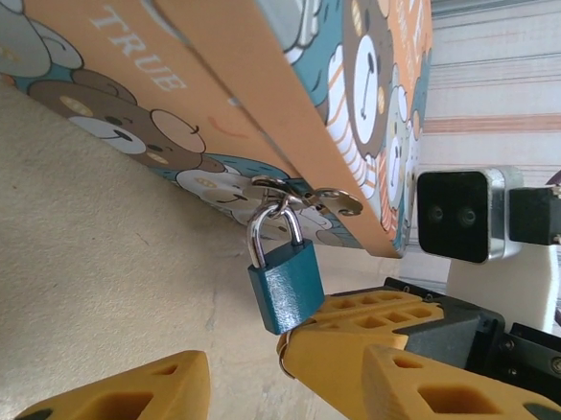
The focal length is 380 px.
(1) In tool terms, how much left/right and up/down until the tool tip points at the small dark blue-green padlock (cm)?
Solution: 0.0 to the left, 0.5 up
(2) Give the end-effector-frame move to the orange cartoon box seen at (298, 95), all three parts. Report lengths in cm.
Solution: 0.1 to the right, 6.4 up, 0.3 forward
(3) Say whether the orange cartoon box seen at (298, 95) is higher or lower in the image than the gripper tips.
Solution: higher
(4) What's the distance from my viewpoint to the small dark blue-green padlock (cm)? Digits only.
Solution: 12.0
